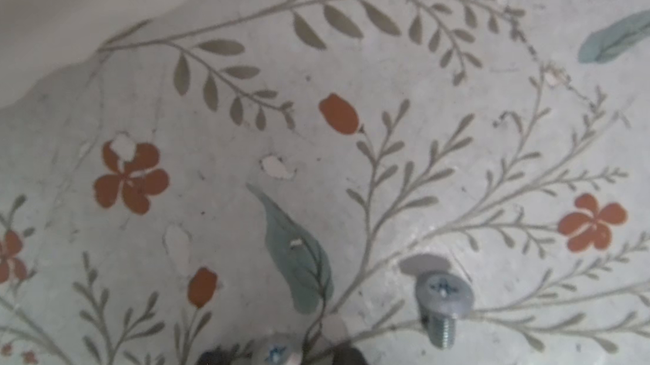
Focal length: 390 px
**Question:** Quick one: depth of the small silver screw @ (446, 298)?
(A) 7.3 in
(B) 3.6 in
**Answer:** (B)

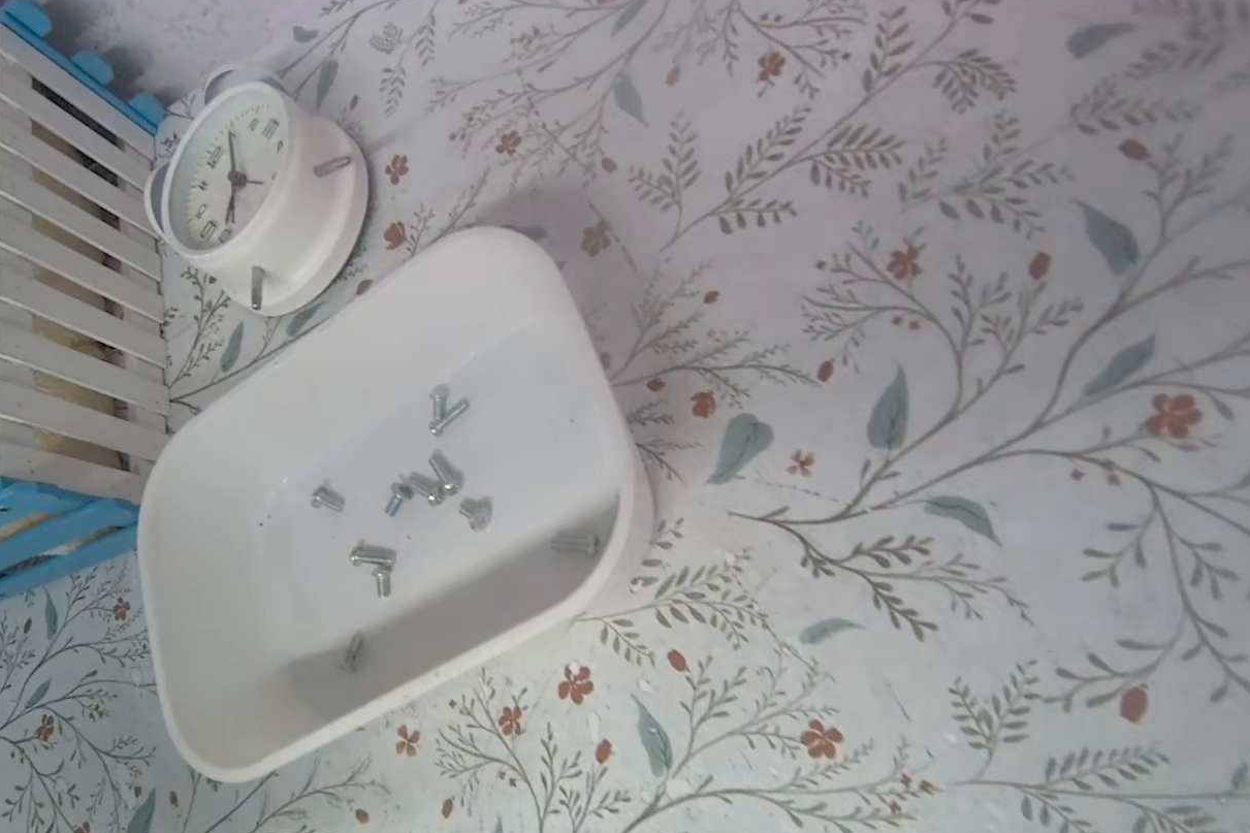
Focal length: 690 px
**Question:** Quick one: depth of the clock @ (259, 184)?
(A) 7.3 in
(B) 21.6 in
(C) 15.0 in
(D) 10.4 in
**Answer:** (C)

